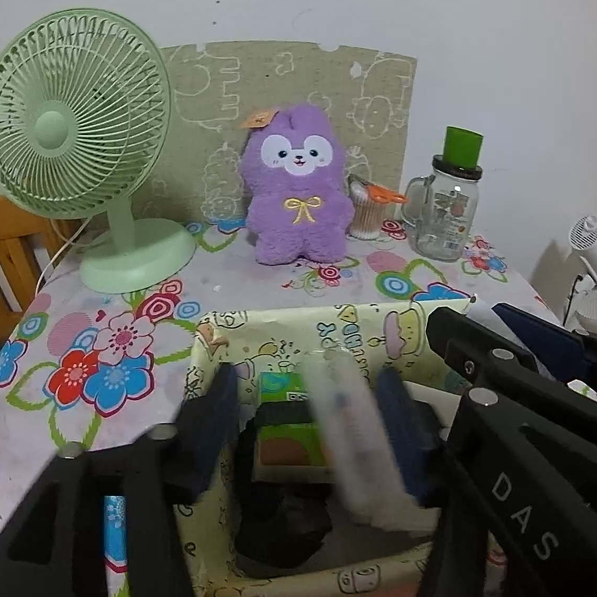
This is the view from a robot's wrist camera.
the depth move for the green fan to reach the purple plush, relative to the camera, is farther
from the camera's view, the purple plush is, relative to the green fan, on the right.
